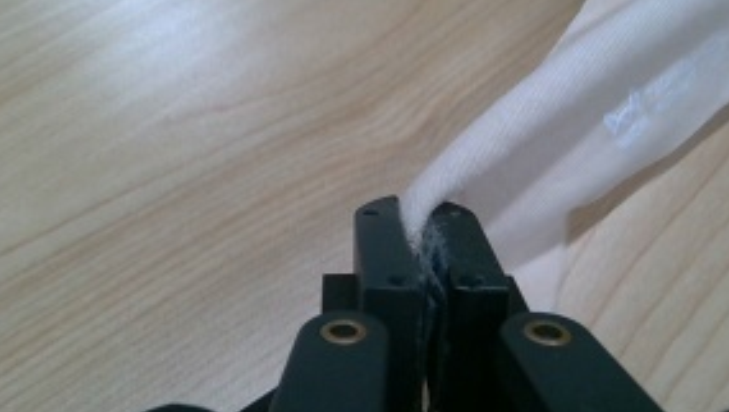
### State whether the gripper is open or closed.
Closed, pinching some fabric

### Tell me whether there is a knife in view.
No, there is no knife in view.

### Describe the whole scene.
A black gripper is pinching a piece of pale, ribbed-looking fabric above a light wood-grain surface. The fabric stretches toward the upper right and has a light bluish-white mark on it. The rest of the surface in view is bare.

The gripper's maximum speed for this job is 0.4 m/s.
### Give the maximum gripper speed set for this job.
0.4 m/s

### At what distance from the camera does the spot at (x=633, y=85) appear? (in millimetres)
125mm

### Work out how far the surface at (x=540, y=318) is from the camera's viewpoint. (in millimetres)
75mm

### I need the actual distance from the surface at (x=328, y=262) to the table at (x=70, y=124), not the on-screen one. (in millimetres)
85mm

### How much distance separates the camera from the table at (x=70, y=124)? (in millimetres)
155mm

